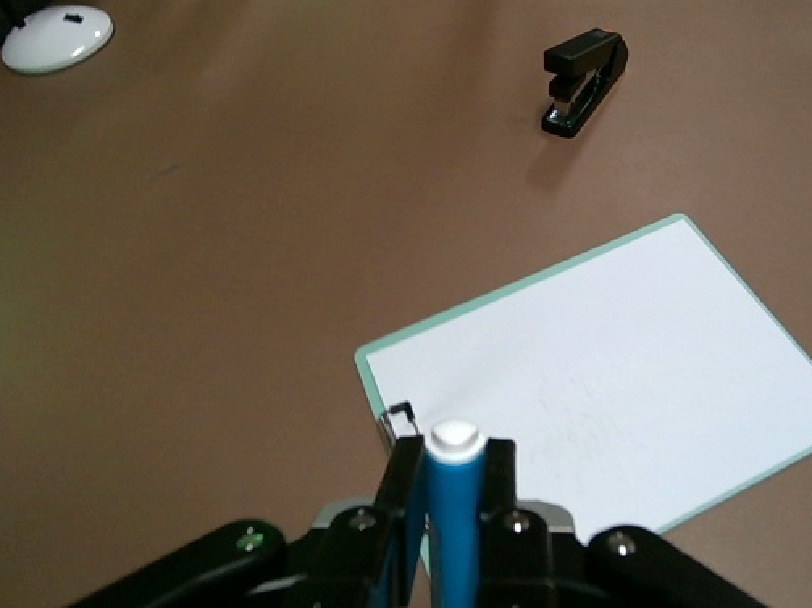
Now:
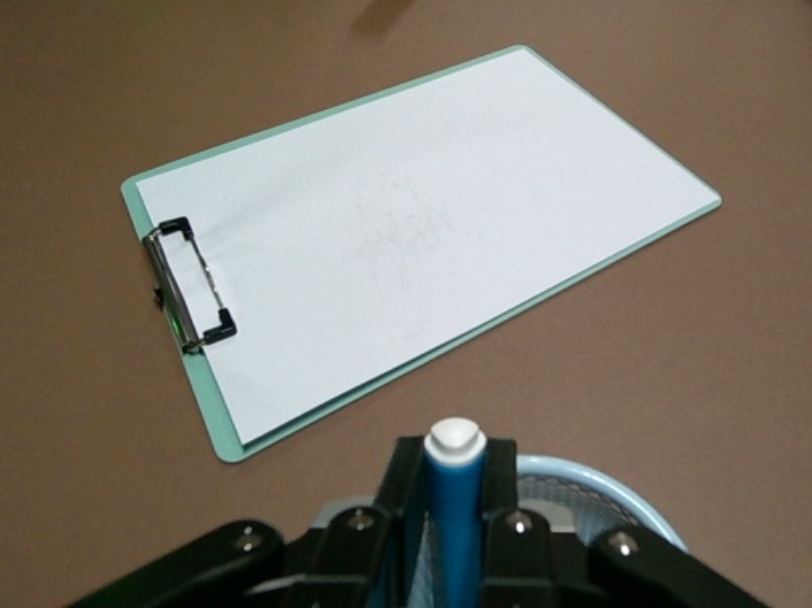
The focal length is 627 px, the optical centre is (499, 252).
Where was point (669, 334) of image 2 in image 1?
[801, 566]
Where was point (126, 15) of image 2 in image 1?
[338, 156]
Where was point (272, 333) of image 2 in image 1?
hidden
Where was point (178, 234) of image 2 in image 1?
[403, 414]
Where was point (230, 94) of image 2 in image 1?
[430, 257]
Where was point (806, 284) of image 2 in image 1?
out of view
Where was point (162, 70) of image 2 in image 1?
[373, 224]
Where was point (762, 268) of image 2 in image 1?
out of view
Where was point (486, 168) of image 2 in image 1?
[649, 366]
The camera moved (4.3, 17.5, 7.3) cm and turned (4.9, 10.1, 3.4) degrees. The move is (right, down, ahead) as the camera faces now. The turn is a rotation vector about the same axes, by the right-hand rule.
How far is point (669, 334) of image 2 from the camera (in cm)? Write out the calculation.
Same point in image 1: (801, 566)
Lens distortion: small
Corrected for the turn = (801, 566) rotated by (-4.9, -10.1, -3.4) degrees = (703, 596)
Disparity in y = 596 - 334 = 262 px
Pixels from centre = 596 - 252 = 344 px
Depth = (focal length · move down - pixels from centre · move ahead) / disparity = (627 · 17.5 - 344 · 7.3) / 262 = (10972.5 - 2511.2) / 262 = 8461.3 / 262 = 32.3 cm
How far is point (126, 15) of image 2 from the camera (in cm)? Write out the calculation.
Same point in image 1: (338, 156)
Lens distortion: small
Corrected for the turn = (338, 156) rotated by (-4.9, -10.1, -3.4) degrees = (211, 220)
Disparity in y = 220 - 15 = 205 px
Pixels from centre = 220 - 252 = -32 px
Depth = (focal length · move down - pixels from centre · move ahead) / disparity = (627 · 17.5 - (-32) · 7.3) / 205 = (10972.5 - (-233.6)) / 205 = 11206.1 / 205 = 54.7 cm
